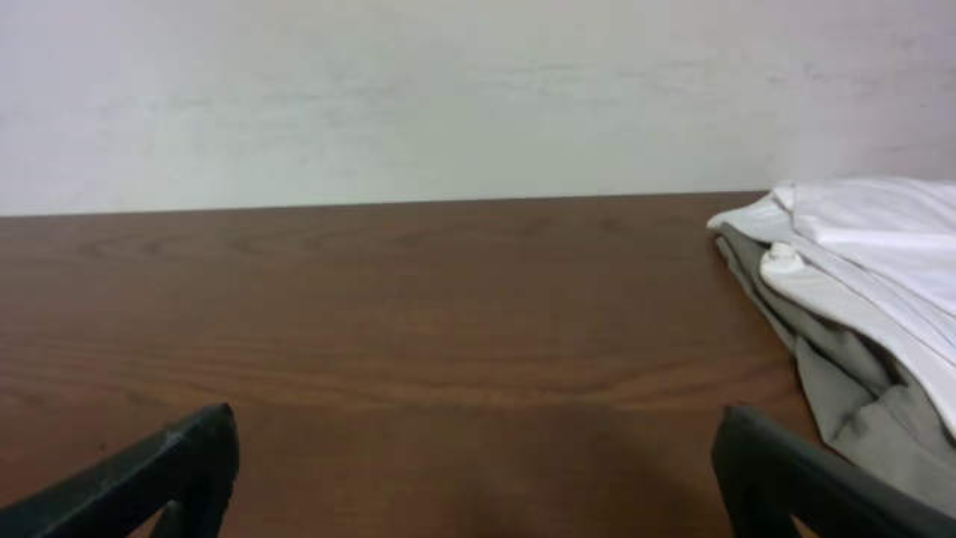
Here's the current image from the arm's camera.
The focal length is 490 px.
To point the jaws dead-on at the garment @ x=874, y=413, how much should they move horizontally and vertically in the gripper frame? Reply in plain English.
Move the gripper 21.6 cm right and 10.8 cm down.
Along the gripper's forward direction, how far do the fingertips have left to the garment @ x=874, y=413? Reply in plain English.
The garment @ x=874, y=413: 13.3 cm.
